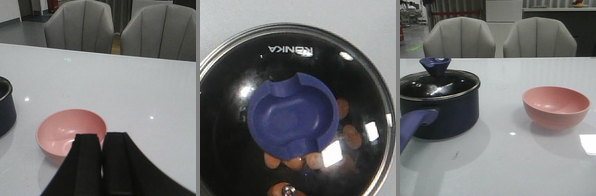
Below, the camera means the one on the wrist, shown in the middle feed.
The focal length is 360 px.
Input: Would you say the knob located at (293, 118) is wider than 3.1 cm? True or false?
Output: True.
Input: What's the distance to the knob located at (293, 118) from the camera position?
Output: About 24.5 cm.
